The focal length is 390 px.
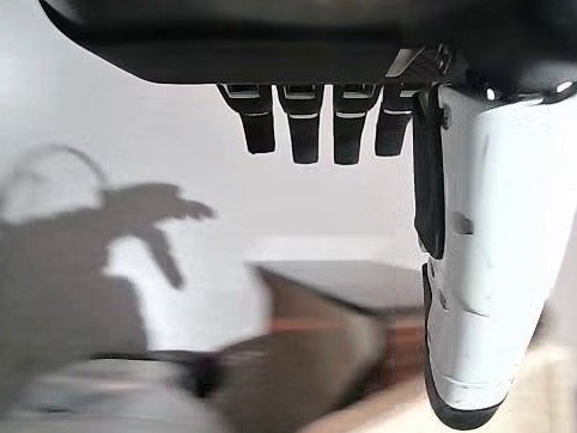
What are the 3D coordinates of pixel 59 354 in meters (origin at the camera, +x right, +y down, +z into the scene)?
(-0.293, 0.177, 0.553)

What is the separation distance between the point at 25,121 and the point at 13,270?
201 mm

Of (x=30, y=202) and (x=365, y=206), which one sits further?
(x=365, y=206)

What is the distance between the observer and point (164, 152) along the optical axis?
2.052 feet

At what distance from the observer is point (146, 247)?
2.006 ft

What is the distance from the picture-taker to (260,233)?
665 millimetres

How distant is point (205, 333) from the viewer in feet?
2.068

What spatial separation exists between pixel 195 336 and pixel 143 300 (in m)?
0.096

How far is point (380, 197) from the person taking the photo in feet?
2.447

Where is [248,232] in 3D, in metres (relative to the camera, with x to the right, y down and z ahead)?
(-0.065, 0.026, 0.659)

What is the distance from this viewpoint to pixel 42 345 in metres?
0.548

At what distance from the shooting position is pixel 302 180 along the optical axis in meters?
0.692

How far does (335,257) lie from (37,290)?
43.9 cm

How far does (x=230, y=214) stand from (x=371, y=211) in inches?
10.60

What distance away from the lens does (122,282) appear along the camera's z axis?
0.594 meters

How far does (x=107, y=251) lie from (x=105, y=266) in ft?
0.066

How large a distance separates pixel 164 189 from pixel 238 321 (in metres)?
0.238

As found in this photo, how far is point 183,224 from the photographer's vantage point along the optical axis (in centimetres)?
63.1

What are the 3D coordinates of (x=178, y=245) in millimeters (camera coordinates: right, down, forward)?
(-167, 44, 628)
